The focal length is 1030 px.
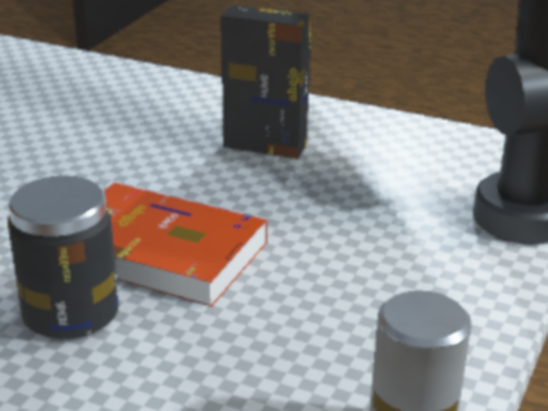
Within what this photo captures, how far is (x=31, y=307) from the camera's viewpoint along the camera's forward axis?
877mm

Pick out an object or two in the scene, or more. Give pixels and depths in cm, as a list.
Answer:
- box [265,79]: 114.8 cm
- jar [63,257]: 84.2 cm
- book [180,243]: 97.9 cm

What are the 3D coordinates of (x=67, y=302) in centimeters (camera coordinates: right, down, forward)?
(-17.5, 8.2, 86.5)

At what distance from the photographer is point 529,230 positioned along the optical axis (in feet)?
3.354

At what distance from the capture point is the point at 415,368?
71.2cm

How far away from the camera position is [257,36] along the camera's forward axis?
44.30 inches

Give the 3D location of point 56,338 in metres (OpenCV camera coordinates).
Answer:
(-0.189, 0.115, 0.884)

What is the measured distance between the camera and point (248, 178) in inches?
45.10

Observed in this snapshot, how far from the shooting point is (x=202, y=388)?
2.753 feet

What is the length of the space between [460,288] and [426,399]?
25.9cm

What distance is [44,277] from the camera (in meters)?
0.852

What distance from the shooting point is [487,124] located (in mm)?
2760

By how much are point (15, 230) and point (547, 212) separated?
0.511 meters
